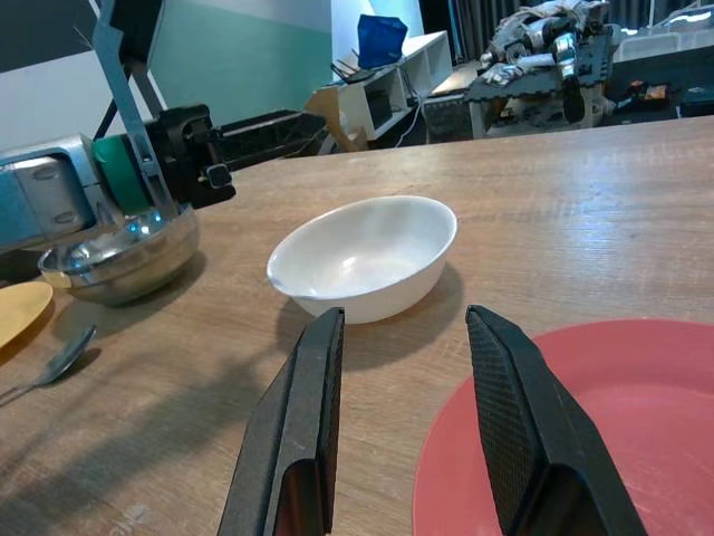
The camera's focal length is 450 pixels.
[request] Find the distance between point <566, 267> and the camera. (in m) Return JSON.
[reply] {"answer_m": 0.326}
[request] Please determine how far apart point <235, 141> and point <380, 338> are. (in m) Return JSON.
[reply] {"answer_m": 0.158}
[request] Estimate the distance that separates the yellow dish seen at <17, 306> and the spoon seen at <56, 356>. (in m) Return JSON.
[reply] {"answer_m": 0.175}
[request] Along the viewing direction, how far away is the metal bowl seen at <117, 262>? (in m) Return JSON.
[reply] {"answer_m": 0.429}
